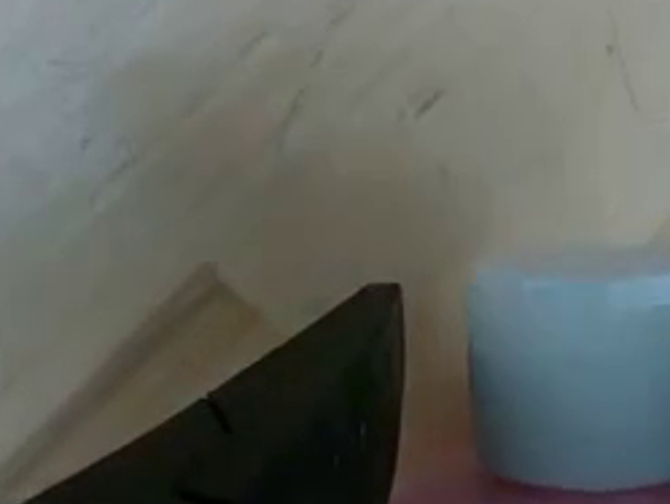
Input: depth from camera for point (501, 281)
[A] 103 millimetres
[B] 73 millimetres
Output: [A]
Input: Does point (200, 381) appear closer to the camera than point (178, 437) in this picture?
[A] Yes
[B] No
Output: [B]
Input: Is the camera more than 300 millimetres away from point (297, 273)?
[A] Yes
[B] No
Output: [B]
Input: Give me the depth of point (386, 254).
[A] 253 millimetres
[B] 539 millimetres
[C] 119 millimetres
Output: [C]
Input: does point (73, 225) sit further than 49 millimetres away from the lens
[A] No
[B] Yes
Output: [B]
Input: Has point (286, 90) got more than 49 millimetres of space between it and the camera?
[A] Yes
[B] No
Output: [A]
